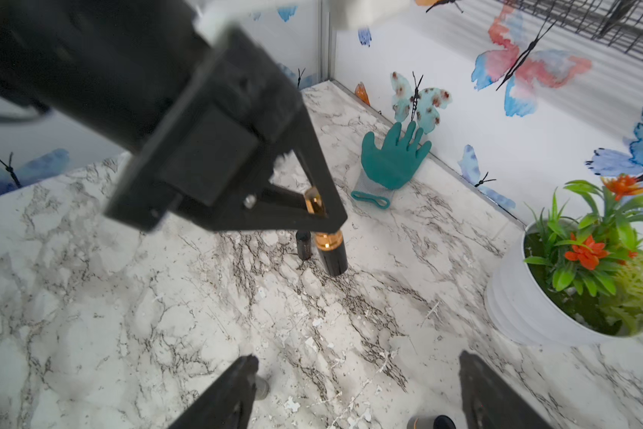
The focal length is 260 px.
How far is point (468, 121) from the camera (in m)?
0.467
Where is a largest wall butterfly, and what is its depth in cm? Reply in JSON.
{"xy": [550, 67], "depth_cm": 35.0}
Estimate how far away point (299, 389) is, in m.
0.276
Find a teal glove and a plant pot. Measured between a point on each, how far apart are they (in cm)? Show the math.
Teal glove: pixel (390, 165), depth ~ 46.4 cm
Plant pot: pixel (524, 314), depth ~ 27.2 cm
Difference across the image ~ 22.2 cm
Depth difference = 46.4 - 27.2 = 19.2 cm
Distance = sqrt(difference across the image**2 + depth difference**2) = sqrt(22.2**2 + 19.2**2) = 29.4 cm
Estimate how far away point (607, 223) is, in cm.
22.6
